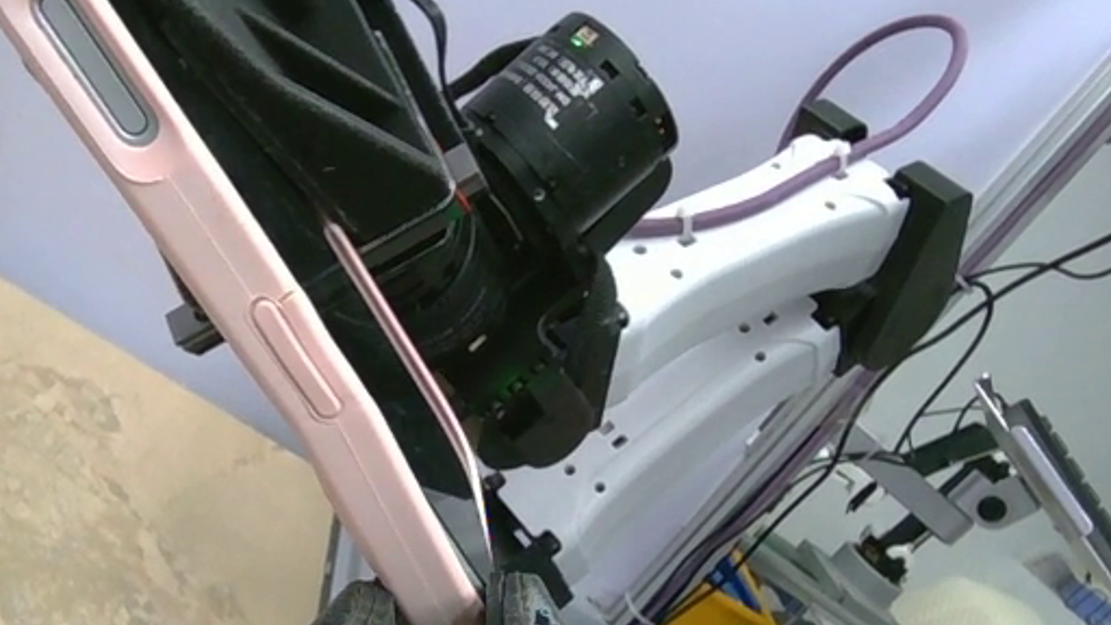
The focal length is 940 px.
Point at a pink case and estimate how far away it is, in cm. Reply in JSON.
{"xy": [402, 524], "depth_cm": 13.1}
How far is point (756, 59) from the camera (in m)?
0.673
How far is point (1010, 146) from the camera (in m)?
0.713
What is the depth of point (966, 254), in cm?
72.1
